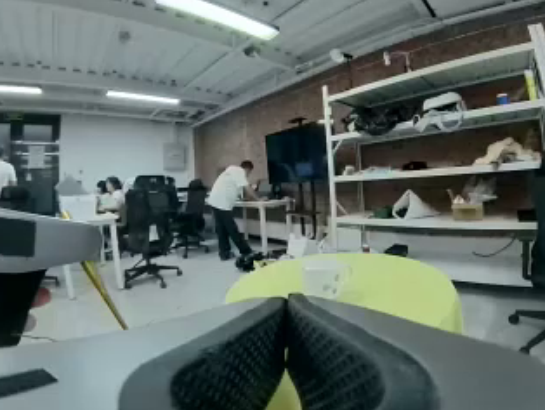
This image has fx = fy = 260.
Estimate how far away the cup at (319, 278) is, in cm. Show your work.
Physical span ~ 11.9 cm
Endpoints: (302, 278), (348, 278)
Span in pixels = 348 - 302 = 46 px
Distance = focal length * physical span / span in pixels = 260 * 11.9 / 46 = 67.3 cm
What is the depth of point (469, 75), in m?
2.246
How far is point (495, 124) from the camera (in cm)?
225.2
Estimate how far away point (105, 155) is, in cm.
587.0
